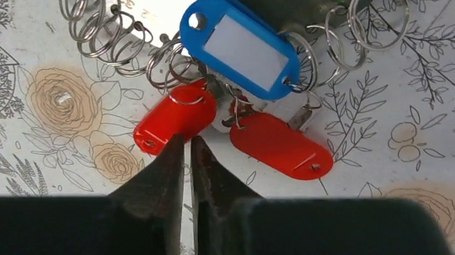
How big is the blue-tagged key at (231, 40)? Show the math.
True size: about 4.5 cm
Edges: (188, 8), (287, 83)
Size in the image = sqrt((287 - 188)^2 + (83 - 8)^2) = 124 px
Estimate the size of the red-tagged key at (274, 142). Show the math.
True size: about 4.4 cm
Edges: (239, 124), (328, 171)
Size in the image = sqrt((328 - 239)^2 + (171 - 124)^2) = 101 px
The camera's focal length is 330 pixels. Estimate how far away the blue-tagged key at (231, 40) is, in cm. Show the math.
Distance from the camera = focal length * true size / size in the image = 330 * 4.5 / 124 = 12.0 cm
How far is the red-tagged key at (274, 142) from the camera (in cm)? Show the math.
Distance from the camera = focal length * true size / size in the image = 330 * 4.4 / 101 = 14.4 cm
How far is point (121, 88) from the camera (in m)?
0.15
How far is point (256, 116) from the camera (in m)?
0.14
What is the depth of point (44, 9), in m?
0.14
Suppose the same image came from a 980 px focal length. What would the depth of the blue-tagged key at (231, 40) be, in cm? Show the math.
Distance from the camera = focal length * true size / size in the image = 980 * 4.5 / 124 = 35.6 cm
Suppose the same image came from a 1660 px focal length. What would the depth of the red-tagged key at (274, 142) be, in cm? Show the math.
Distance from the camera = focal length * true size / size in the image = 1660 * 4.4 / 101 = 72.3 cm
